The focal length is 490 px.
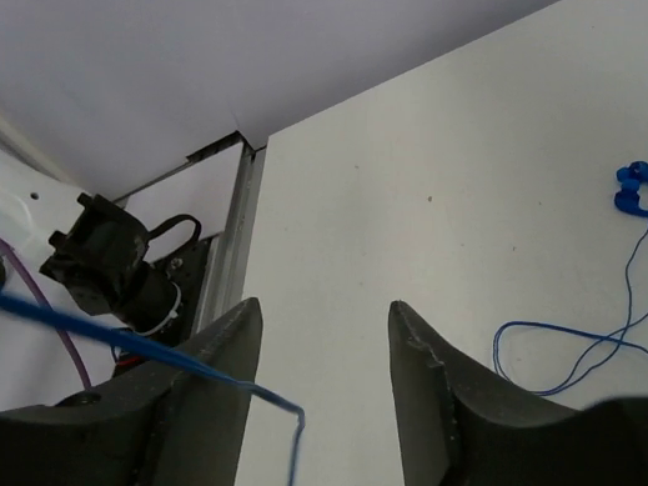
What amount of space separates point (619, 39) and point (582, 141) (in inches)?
5.74

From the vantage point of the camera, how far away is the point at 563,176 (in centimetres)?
39.3

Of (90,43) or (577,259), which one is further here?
(90,43)

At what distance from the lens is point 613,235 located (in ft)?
1.105

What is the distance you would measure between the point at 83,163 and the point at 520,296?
0.698m

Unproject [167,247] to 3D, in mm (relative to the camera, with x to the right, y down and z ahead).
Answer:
(-200, 7, 637)

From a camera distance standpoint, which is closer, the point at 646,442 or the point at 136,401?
the point at 646,442

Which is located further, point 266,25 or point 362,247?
point 266,25

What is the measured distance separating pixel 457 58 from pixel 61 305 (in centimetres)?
62.0

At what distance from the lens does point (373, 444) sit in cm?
32.7

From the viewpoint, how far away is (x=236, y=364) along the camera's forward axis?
0.385ft

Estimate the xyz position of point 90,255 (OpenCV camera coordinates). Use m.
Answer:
(-0.204, 0.011, 0.435)

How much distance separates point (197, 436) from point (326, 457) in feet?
0.913

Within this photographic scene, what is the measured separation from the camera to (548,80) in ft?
1.580

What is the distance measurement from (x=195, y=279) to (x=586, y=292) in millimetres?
393

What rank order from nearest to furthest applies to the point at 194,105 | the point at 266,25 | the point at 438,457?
the point at 438,457 < the point at 266,25 < the point at 194,105

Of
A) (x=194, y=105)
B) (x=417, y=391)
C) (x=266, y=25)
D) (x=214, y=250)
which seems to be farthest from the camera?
(x=194, y=105)

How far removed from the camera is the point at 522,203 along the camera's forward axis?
39.7cm

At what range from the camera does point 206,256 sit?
22.81 inches

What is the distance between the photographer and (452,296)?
373 mm

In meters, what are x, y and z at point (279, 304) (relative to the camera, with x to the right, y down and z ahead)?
(-0.042, 0.058, 0.467)

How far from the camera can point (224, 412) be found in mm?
105

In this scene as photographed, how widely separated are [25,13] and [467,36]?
0.556 metres
